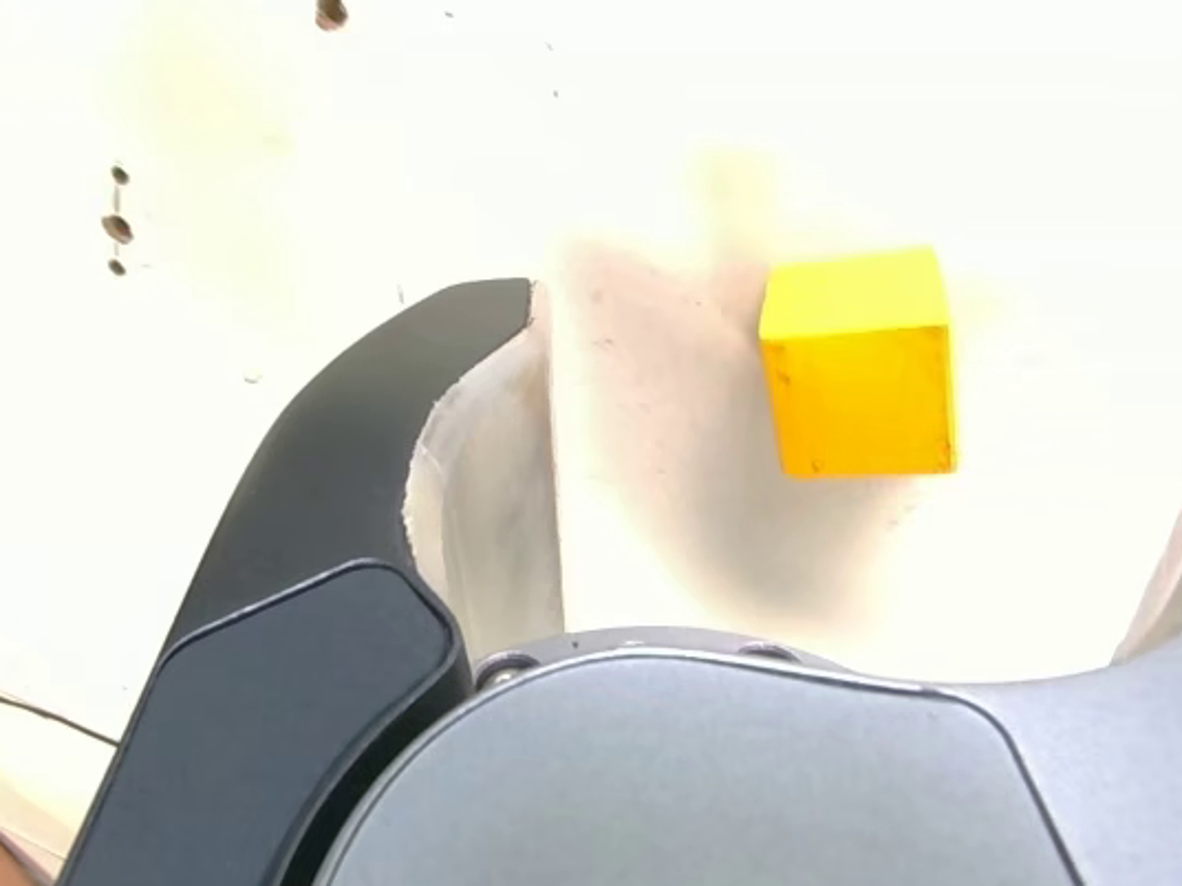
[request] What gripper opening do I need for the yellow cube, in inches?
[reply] Approximately 1.6 inches.
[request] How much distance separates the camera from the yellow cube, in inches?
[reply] About 7.6 inches.
